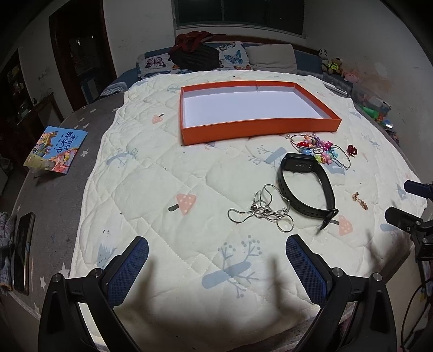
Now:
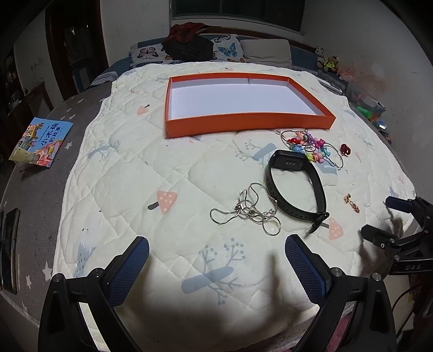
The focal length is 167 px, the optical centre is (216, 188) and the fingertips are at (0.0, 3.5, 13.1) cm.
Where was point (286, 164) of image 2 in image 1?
[297, 166]
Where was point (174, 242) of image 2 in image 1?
[195, 241]
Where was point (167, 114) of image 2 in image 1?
[182, 122]
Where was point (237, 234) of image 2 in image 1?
[254, 231]
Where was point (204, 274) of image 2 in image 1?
[224, 269]
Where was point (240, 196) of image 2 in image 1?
[255, 197]
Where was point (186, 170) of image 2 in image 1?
[203, 174]
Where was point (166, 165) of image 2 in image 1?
[184, 170]
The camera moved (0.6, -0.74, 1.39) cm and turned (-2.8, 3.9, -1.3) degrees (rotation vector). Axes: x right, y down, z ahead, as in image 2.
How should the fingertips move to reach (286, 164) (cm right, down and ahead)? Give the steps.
Match in image 1: (297, 166)
Lens distortion: small
Without the rotation = (297, 166) rotated by (2.8, -3.9, 1.3) degrees = (284, 160)
Shift in y = 160 - 164 = -4 px, too small to triangulate
Depth ≈ 21.6 cm
Right of the camera ≈ 9.7 cm
Down from the camera ≈ -3.4 cm
Offset = (right, down, depth) - fingertips = (9.7, -3.4, 21.6) - (0.0, 3.5, 13.1) = (9.7, -6.9, 8.5) cm
Between the fingers? no
